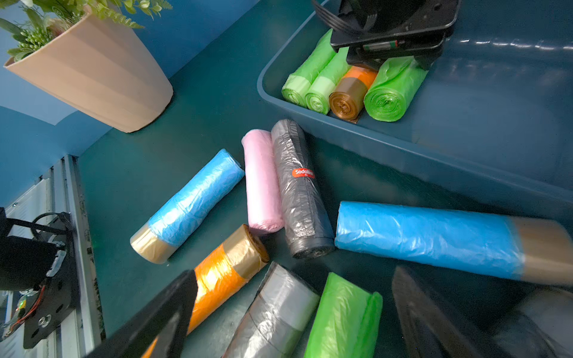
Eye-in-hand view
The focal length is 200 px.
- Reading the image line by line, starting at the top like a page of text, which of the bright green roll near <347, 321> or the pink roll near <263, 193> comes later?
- The bright green roll.
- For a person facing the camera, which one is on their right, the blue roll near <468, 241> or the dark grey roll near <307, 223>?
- The dark grey roll.
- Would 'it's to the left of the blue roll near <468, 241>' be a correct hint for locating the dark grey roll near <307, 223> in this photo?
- Yes.
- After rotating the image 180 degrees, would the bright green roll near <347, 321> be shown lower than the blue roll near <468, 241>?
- No.
